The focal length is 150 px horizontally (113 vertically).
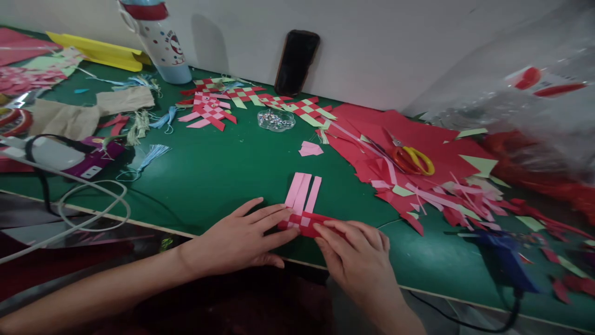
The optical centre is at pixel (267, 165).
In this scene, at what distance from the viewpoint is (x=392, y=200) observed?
0.298 meters

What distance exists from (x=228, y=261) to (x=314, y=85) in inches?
23.05

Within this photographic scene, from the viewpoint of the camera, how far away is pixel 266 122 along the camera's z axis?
1.240 feet

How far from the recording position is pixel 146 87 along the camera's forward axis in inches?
15.13

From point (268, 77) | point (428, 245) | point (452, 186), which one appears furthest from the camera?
point (268, 77)

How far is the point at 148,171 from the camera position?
27.5 cm

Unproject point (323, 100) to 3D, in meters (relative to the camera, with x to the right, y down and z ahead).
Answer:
(0.174, -0.271, 0.456)

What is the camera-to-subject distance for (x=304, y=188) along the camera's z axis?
0.288 meters

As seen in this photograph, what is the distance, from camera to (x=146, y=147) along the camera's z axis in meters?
0.302

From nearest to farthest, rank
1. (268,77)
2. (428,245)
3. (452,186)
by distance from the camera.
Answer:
(428,245) < (452,186) < (268,77)

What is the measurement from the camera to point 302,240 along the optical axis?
0.246 metres

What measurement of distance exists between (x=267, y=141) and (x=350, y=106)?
1.092 feet

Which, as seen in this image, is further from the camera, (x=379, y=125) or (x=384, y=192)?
(x=379, y=125)

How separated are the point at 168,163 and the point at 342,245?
347 millimetres

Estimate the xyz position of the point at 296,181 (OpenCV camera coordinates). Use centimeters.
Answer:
(5.8, 4.1, 29.3)

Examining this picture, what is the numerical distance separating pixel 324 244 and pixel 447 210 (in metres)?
0.310

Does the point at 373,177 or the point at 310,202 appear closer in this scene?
the point at 310,202

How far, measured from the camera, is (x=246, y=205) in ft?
0.802

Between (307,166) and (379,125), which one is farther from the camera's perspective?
(379,125)

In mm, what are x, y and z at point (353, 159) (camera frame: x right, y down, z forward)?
(201, -20, 344)

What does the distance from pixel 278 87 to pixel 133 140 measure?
1.368 ft

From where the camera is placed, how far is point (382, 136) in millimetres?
391

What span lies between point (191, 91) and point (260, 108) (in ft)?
0.674
